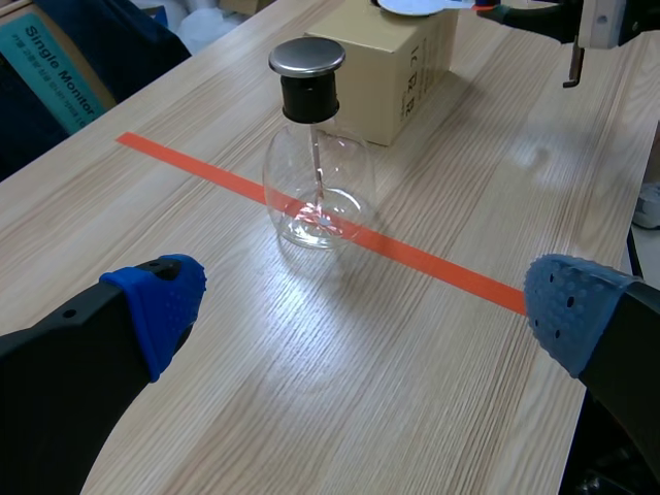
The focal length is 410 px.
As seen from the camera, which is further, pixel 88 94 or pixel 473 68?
pixel 88 94

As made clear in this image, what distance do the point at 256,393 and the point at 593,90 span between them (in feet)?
1.607

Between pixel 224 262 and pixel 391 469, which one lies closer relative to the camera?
pixel 391 469

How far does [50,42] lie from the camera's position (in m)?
0.508

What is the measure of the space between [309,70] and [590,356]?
21.7 cm

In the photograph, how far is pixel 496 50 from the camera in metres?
0.533

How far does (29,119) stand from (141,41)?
8.24 inches

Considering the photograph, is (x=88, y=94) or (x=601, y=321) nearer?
(x=601, y=321)

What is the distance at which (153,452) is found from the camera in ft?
0.871

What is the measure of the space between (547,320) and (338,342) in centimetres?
21.4

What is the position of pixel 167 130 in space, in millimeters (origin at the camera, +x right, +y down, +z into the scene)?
(-199, -151, 484)

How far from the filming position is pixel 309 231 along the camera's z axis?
33.6 cm

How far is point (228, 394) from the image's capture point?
0.933ft

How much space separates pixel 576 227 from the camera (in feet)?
1.139

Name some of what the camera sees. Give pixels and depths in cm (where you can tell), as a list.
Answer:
- cardboard box (397, 62): 36.2 cm
- glass flask electroscope (312, 174)

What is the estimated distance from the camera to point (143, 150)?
464 millimetres

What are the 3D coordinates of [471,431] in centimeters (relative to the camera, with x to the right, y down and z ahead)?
(8.8, 11.2, 25.7)

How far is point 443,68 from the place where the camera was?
0.494 metres
